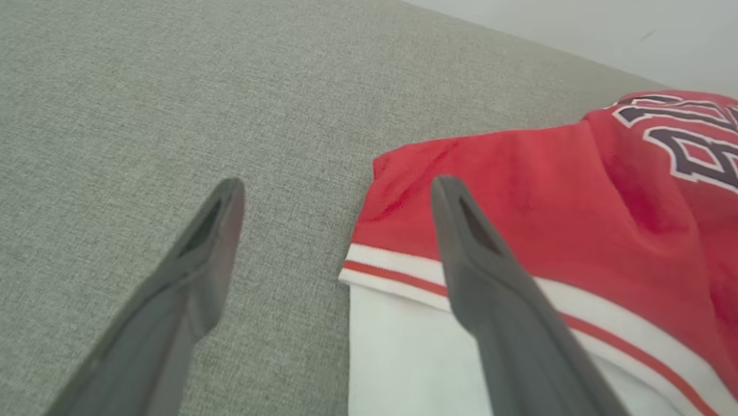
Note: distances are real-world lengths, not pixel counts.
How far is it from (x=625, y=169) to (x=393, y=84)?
0.477 ft

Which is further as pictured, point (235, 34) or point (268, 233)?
point (235, 34)

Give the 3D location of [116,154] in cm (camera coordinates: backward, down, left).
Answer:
(-19.9, -2.4, 11.4)

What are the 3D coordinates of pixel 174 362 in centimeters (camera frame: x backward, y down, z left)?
(-7.3, 2.5, 3.1)

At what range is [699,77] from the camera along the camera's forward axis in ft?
1.950

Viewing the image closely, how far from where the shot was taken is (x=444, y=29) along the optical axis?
15.14 inches

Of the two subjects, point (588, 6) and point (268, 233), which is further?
point (588, 6)

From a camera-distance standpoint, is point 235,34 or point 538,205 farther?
point 235,34

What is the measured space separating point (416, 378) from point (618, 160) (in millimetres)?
115

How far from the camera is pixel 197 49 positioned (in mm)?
266

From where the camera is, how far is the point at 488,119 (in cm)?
28.2

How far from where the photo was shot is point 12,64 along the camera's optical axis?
0.731 feet

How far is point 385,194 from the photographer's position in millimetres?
192

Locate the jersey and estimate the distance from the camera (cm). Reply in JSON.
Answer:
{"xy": [630, 216], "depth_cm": 16.7}

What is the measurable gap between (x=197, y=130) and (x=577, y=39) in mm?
533

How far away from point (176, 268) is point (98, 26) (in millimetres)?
256

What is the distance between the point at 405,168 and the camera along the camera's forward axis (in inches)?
7.72

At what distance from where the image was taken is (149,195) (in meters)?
0.190
